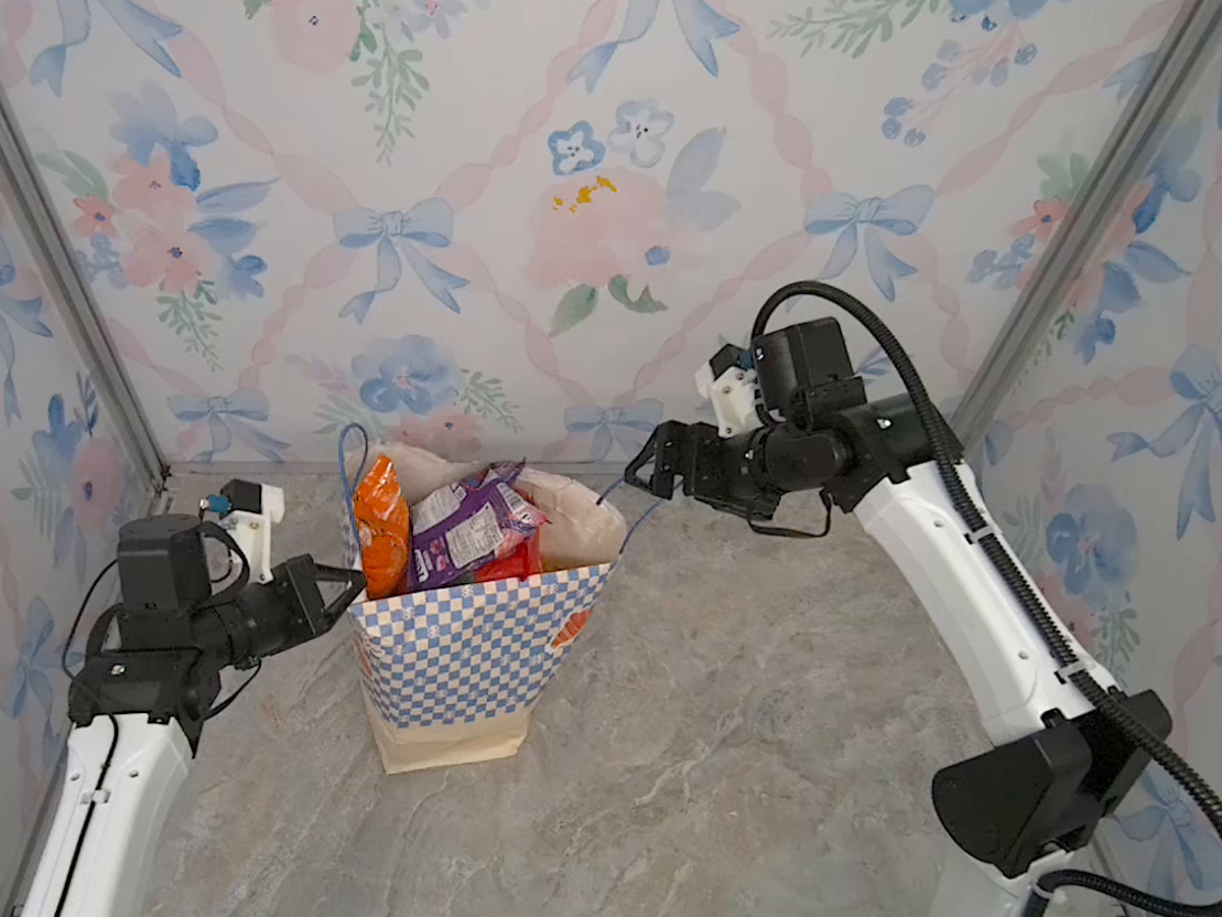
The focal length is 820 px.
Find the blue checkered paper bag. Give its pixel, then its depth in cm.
(455, 673), 81.2 cm
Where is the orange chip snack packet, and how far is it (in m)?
(385, 514), 0.839 m
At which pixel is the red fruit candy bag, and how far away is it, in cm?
(528, 556), 79.9 cm
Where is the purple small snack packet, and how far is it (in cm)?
(457, 527), 84.1 cm
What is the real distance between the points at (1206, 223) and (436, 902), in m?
1.02
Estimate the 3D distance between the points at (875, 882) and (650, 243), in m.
0.77
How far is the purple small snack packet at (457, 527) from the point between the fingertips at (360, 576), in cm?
12.6
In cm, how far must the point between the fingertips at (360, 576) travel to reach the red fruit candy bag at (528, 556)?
16.2
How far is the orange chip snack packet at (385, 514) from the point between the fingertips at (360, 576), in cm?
10.0
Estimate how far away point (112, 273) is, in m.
1.02
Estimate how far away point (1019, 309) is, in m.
1.05
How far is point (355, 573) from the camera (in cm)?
75.2
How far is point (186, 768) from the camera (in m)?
0.54
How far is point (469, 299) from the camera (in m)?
1.06
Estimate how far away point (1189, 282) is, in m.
0.83
